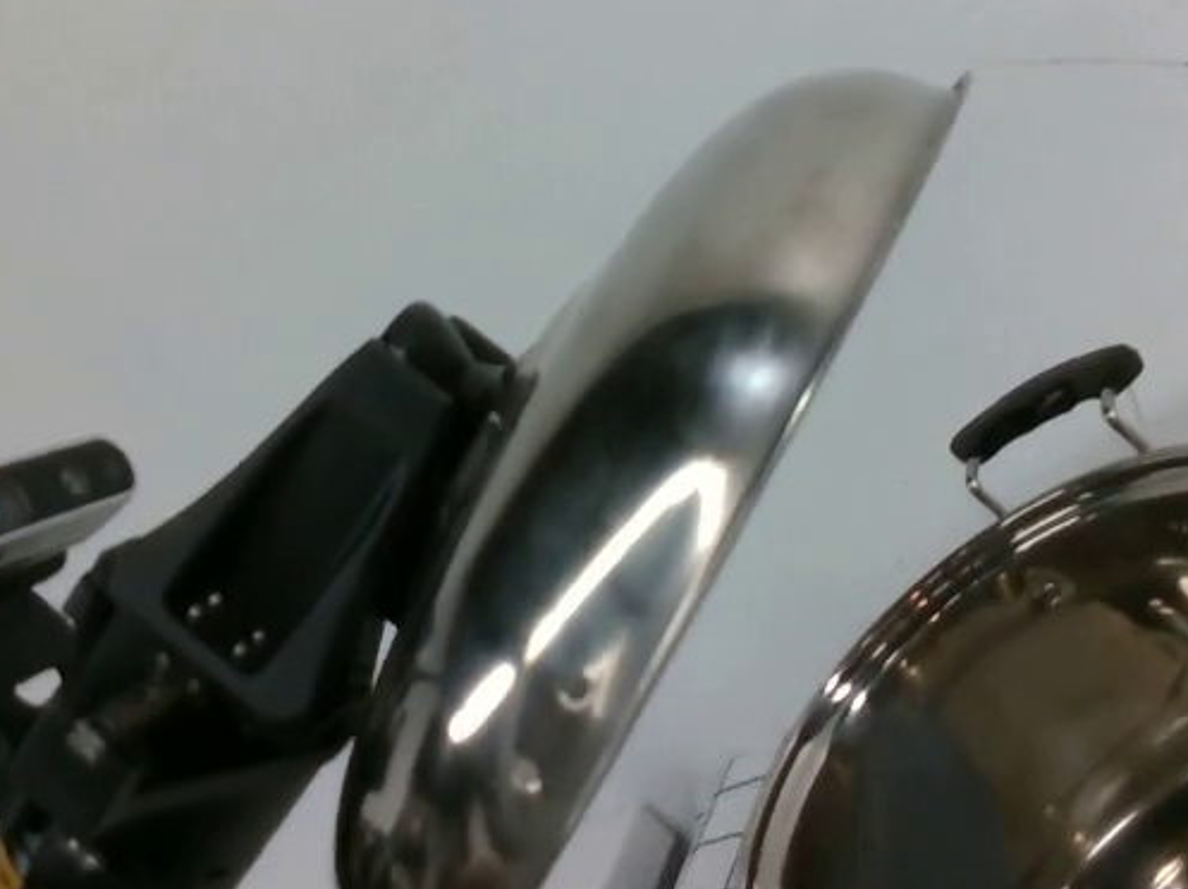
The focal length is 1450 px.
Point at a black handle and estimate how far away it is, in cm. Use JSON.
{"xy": [1105, 369], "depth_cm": 52.7}
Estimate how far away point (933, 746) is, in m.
0.557
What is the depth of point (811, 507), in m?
0.740
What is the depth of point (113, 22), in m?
0.698
